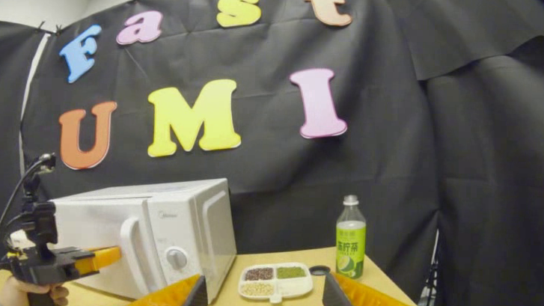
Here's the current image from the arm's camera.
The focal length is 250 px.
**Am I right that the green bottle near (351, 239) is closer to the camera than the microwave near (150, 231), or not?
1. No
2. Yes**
1

